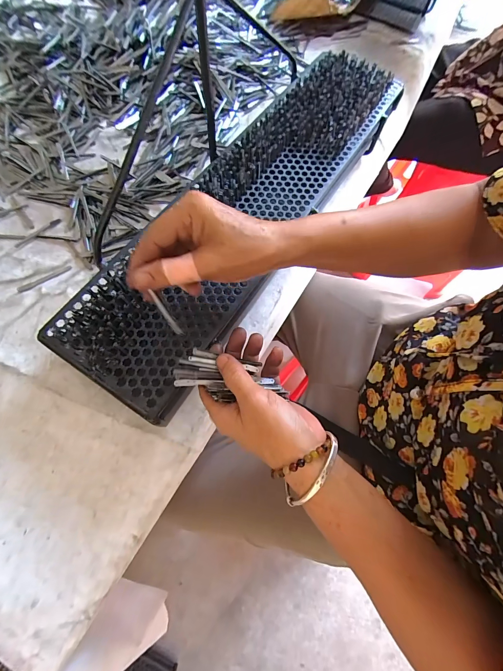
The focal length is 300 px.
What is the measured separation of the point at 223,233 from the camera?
222mm

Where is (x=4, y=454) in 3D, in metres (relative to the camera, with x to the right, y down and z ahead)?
(-0.256, 0.123, 0.308)

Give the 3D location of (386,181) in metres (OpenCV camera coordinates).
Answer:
(0.418, -0.478, 0.919)

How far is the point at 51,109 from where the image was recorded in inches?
18.71

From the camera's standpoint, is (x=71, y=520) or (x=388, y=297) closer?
(x=71, y=520)

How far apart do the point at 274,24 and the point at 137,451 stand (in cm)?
80.8

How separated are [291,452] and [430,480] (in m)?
0.130

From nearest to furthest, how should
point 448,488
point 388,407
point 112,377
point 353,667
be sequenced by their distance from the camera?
1. point 448,488
2. point 112,377
3. point 388,407
4. point 353,667

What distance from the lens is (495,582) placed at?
19.6 cm

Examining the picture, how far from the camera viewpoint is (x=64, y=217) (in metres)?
0.418

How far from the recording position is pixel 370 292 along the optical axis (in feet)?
1.453

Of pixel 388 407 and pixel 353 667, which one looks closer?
pixel 388 407

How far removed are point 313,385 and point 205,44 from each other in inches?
15.69

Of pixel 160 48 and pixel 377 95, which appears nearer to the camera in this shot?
pixel 377 95

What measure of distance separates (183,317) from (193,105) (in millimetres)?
431

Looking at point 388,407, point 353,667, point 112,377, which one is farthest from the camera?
point 353,667

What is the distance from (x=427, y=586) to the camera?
0.675 ft

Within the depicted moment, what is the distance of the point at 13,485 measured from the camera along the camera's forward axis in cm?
29.9

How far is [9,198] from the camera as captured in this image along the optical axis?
0.422m

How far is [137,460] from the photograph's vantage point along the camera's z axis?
30.9cm

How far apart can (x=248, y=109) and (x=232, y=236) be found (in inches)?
17.40

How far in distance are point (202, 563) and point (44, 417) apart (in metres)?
0.722

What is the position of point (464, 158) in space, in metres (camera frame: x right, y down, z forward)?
(0.479, -0.398, 0.666)
